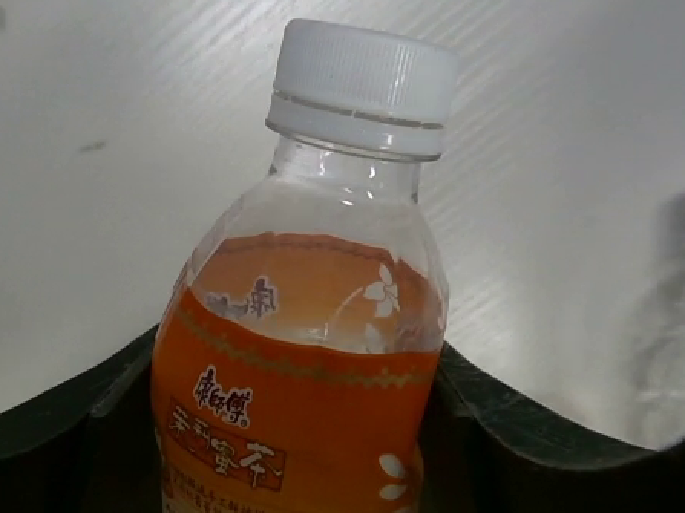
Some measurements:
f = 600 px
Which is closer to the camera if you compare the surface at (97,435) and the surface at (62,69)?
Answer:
The surface at (97,435) is the nearer one.
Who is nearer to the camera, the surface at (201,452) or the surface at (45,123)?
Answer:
I'd say the surface at (201,452).
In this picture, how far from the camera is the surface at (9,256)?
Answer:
Estimated at 0.202 metres.
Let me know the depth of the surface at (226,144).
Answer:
Maybe 0.201 metres.
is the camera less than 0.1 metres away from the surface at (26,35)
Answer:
No.
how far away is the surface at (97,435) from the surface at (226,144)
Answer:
Looks like 0.134 metres.
